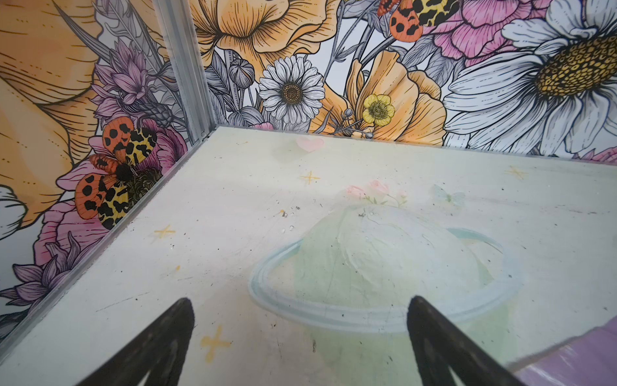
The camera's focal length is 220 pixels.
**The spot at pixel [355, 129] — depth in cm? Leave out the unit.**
45.1

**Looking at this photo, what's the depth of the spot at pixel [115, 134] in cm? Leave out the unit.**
29.2

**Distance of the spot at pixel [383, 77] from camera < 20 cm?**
no

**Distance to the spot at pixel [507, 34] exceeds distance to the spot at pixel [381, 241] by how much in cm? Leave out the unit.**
7.2

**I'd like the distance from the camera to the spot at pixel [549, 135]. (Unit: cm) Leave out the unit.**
40.8

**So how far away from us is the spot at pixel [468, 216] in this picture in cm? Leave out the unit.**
28.6

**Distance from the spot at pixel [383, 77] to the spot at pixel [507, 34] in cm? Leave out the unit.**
17.4

